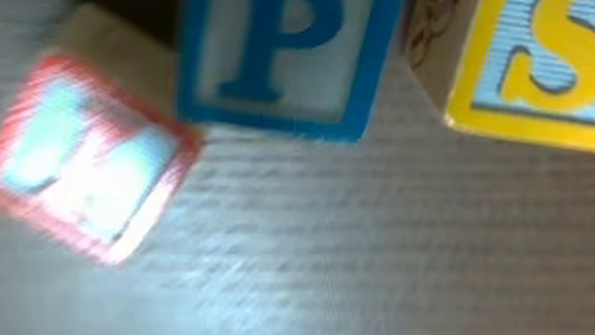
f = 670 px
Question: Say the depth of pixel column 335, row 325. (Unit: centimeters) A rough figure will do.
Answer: 16 cm.

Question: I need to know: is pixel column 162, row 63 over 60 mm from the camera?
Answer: Yes.

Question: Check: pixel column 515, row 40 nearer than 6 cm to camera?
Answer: No.

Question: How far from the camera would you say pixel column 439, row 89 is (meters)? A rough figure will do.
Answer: 0.11 m.

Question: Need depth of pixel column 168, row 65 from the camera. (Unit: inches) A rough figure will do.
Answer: 5 in.

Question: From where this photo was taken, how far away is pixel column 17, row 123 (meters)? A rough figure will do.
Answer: 0.10 m.

